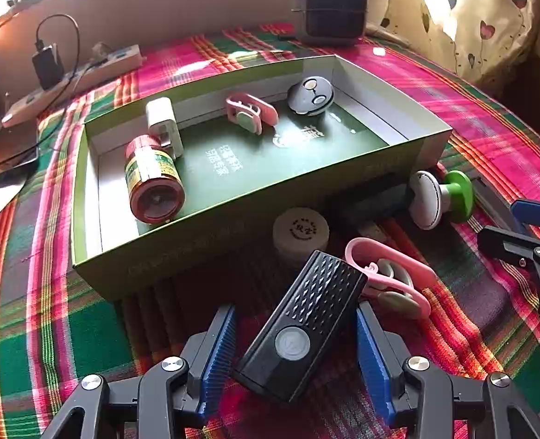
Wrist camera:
**Question:** Find out if pixel (479,353) is farther than 200 mm from the camera
**Answer:** No

**Question:** I'd like to know the distance between pixel (394,235) and pixel (210,60). Answer in a sentence.
**Answer:** The distance of pixel (394,235) from pixel (210,60) is about 333 mm.

**Question:** How far away does pixel (86,329) sit from the point where this was shot? Answer in a sentence.
**Answer:** Relative to the camera, pixel (86,329) sits at a depth of 120 mm.

**Question:** Tell me how far into the scene pixel (210,60) sits, measured from the camera. Answer in a sentence.
**Answer:** In camera coordinates, pixel (210,60) has a depth of 343 mm.

**Question:** Can you tell how far pixel (300,260) is from the camera? Answer in a sentence.
**Answer:** The estimated depth of pixel (300,260) from the camera is 129 mm.

**Question:** Next, the distance between pixel (485,266) and pixel (419,225). Answer in a sentence.
**Answer:** A straight line from pixel (485,266) to pixel (419,225) would be 51 mm long.

